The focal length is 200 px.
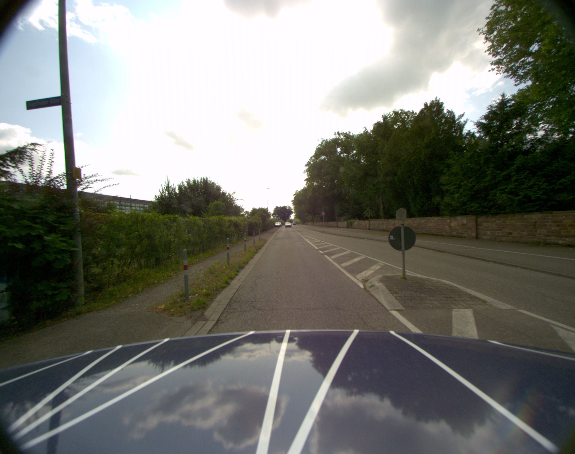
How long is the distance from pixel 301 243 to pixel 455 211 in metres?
11.8

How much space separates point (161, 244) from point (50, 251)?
3.86 metres

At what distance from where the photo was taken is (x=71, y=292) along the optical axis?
3241 mm

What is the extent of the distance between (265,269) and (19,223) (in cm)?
550

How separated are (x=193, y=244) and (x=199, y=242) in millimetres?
523

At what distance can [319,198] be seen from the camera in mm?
52691

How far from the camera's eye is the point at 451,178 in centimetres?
1460

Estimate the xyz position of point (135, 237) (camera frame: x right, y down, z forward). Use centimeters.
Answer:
(-390, 21, 516)

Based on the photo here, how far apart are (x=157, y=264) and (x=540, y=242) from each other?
1701 cm

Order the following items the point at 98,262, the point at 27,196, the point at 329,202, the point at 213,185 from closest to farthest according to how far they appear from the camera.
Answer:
the point at 27,196 < the point at 98,262 < the point at 213,185 < the point at 329,202

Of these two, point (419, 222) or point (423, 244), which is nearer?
point (423, 244)

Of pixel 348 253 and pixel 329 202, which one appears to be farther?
pixel 329 202

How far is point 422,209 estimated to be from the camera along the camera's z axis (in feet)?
62.3

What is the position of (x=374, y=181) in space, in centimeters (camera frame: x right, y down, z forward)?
(1054, -589, 2485)

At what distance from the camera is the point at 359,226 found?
33.2 metres

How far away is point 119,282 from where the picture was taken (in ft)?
16.0

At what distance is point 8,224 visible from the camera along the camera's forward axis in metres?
2.81

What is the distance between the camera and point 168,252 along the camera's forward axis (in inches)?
280

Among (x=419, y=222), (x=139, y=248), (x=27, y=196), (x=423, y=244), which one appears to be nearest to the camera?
(x=27, y=196)

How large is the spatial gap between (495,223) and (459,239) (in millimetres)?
2654

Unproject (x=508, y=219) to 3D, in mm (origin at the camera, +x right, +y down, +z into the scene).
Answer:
(12399, -559, 11377)

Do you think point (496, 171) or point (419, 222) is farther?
point (419, 222)

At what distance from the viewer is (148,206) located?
33.2 metres
